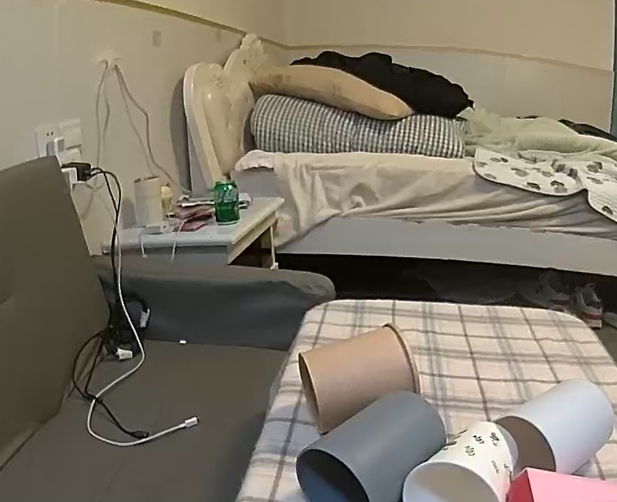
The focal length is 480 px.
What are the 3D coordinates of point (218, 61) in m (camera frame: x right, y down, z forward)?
(-0.400, -0.842, 1.987)

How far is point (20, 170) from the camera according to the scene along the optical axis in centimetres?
84.1

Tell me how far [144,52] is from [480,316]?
4.395ft

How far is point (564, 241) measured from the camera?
1.53 meters

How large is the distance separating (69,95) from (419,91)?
4.226ft

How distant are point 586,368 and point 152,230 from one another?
113.9 cm

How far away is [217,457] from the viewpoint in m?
0.67

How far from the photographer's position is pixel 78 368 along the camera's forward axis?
88.5 cm

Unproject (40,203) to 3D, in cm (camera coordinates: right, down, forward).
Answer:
(-54.1, -12.8, 88.1)

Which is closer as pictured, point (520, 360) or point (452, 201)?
point (520, 360)

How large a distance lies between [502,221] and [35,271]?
55.29 inches

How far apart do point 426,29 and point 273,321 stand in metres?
2.57

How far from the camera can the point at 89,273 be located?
3.232ft

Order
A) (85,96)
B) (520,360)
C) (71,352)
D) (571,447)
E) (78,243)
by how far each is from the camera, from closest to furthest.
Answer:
1. (571,447)
2. (520,360)
3. (71,352)
4. (78,243)
5. (85,96)

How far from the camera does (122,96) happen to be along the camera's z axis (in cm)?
132.7

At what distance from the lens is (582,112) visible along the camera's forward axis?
2.74 meters

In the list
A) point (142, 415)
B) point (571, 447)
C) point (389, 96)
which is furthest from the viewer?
point (389, 96)

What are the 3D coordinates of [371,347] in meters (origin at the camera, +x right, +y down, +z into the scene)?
(0.053, 0.082, 0.404)

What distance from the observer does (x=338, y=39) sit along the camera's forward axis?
296.0 cm

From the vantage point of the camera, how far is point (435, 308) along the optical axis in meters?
0.66

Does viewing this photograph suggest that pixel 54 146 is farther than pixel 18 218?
Yes

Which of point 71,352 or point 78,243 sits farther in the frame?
point 78,243

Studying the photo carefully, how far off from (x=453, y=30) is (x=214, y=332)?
264.0 cm
